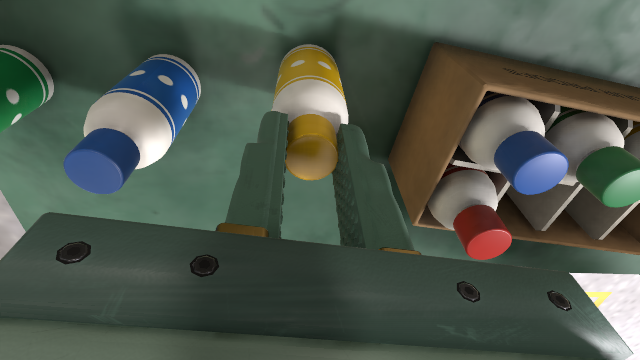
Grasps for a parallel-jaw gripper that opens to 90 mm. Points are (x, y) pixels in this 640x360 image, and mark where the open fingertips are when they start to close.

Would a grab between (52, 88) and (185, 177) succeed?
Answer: Yes

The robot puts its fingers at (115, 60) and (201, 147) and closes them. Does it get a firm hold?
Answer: No

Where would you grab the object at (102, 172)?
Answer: [[58, 61], [185, 188]]

